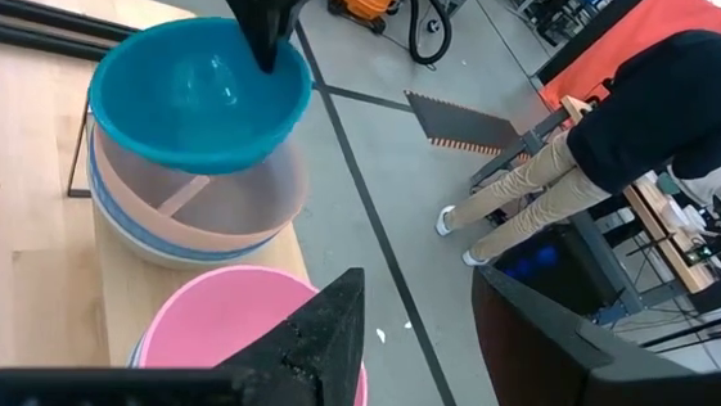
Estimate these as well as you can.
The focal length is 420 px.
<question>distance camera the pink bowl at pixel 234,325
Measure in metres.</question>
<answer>~0.32 m</answer>
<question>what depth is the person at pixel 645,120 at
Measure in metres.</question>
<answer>~1.58 m</answer>
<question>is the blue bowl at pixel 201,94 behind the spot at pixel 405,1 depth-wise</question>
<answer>no</answer>
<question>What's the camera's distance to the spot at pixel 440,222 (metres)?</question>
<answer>~2.39 m</answer>
